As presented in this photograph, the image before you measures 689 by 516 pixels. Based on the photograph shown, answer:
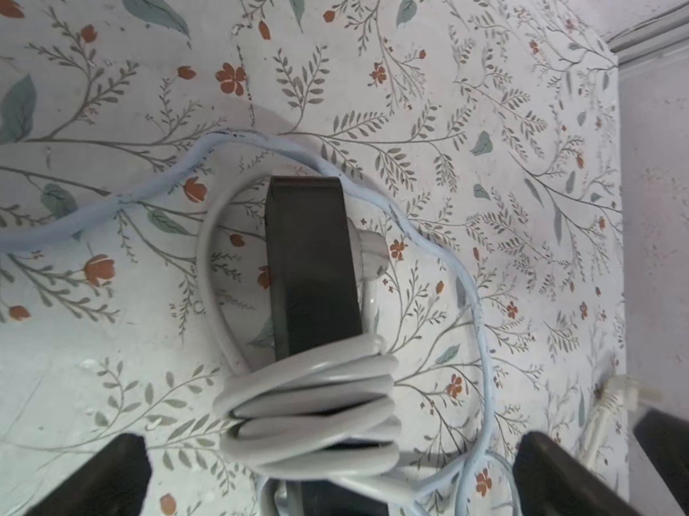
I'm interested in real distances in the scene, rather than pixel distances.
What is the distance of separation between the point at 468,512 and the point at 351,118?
0.861ft

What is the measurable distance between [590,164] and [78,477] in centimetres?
47.7

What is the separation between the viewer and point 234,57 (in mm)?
195

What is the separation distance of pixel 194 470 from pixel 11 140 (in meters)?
0.149

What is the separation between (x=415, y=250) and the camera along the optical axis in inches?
10.34

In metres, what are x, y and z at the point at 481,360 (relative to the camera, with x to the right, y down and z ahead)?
(0.100, 0.070, 0.290)

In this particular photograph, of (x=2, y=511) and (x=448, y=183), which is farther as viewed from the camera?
(x=448, y=183)

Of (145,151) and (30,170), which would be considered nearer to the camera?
(30,170)

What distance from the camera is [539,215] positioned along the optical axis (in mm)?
350

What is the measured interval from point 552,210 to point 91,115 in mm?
364

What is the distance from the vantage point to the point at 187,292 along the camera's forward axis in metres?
0.179

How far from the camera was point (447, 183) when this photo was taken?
0.932 feet

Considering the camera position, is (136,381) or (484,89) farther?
(484,89)

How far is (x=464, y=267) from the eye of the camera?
0.940ft

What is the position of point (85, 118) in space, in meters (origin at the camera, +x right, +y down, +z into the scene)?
(-0.109, -0.055, 0.158)

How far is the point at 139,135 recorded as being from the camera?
0.169 meters

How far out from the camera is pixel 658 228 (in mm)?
495
